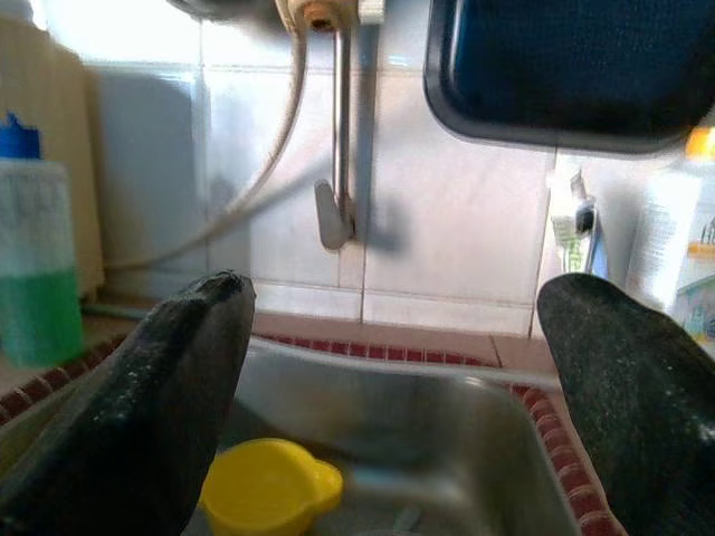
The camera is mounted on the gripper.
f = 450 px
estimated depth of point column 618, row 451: 7.2 cm
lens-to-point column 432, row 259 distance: 48.3 cm
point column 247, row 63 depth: 47.0 cm
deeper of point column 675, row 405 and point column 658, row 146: point column 658, row 146
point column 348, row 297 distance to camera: 50.4 cm
